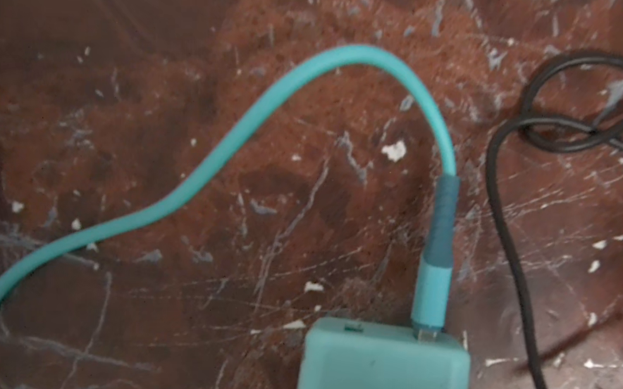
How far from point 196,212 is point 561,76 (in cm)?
10.8

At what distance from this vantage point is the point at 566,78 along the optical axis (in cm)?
12.8

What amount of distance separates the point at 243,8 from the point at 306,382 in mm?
94

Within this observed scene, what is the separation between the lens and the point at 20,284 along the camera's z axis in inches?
5.64

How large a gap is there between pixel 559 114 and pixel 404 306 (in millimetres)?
67

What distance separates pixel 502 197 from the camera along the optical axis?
0.128 meters

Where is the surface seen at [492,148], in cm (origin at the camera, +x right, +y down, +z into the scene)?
(5.0, -1.2, 12.7)

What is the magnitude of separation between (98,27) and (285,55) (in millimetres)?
49

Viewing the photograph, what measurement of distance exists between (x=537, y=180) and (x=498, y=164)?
1.2 cm

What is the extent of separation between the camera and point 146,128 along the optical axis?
0.464 feet

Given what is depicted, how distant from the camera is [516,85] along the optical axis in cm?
13.0

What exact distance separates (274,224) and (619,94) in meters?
0.104

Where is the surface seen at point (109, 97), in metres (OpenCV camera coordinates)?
(-0.052, -0.023, 0.143)

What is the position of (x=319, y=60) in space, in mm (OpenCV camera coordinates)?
(3, -26, 108)

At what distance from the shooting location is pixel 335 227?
133mm

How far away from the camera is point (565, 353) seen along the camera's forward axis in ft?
0.403

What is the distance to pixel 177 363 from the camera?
13.7 centimetres

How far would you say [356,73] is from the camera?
13.6 centimetres
